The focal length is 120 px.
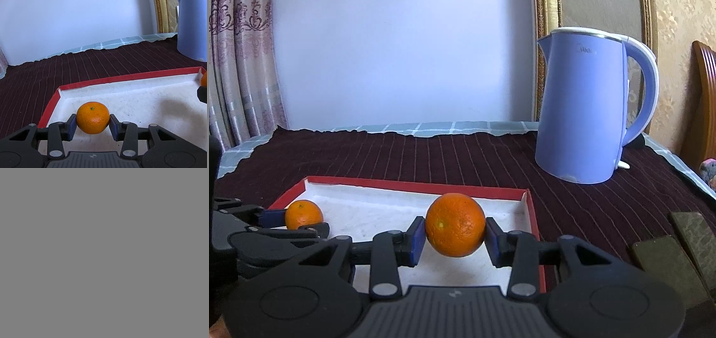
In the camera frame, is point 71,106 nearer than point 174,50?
Yes

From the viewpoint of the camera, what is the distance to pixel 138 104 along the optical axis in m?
0.215

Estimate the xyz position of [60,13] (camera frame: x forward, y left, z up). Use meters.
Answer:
(0.670, 0.266, 0.458)

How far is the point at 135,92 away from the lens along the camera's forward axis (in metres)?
0.240

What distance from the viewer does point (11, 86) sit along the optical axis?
0.383 metres

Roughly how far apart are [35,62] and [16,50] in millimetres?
545

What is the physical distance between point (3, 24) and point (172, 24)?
120.1 cm

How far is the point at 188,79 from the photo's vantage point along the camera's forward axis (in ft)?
0.748

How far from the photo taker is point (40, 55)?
2.814 ft

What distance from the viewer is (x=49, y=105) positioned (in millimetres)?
207

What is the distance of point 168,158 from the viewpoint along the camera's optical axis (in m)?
0.051

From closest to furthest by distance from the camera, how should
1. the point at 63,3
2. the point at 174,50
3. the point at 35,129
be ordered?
1. the point at 35,129
2. the point at 174,50
3. the point at 63,3

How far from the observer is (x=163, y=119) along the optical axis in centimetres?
17.8

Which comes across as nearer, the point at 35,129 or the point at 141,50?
the point at 35,129

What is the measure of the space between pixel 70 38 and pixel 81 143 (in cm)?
74.8

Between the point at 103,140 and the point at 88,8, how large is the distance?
733 millimetres

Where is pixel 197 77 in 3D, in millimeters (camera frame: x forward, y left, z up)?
(222, -212, 16)

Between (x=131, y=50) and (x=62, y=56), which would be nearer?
(x=131, y=50)

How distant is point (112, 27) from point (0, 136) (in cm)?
76.8

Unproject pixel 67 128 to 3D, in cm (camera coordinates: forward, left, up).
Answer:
(10.4, 3.1, -4.0)

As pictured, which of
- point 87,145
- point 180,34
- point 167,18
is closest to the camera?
point 87,145

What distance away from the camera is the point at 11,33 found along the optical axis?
0.733m

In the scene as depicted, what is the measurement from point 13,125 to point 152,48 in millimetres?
471
